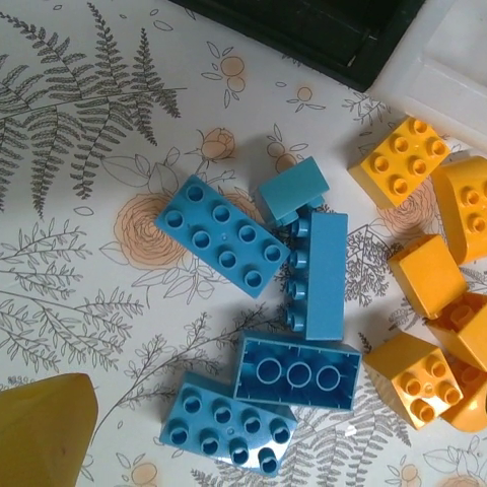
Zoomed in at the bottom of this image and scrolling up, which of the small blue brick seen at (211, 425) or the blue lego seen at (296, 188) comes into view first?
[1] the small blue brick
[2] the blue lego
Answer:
1
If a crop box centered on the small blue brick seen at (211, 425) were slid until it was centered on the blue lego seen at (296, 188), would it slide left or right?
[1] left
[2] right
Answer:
2
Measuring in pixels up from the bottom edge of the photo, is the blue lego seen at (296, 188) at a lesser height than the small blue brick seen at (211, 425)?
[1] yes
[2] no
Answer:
2
